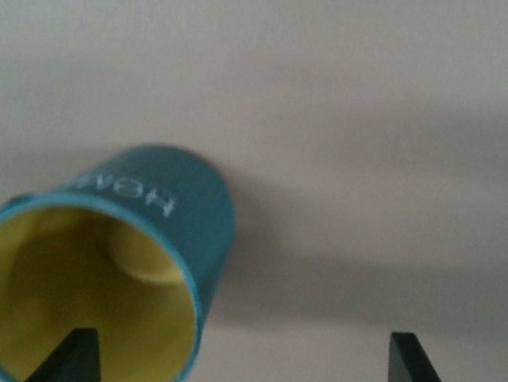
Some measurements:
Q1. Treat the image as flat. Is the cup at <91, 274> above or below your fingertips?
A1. above

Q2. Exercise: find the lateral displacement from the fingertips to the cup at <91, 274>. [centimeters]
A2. left: 8.1 cm

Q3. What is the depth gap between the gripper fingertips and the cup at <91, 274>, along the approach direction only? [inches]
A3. about 3.2 in

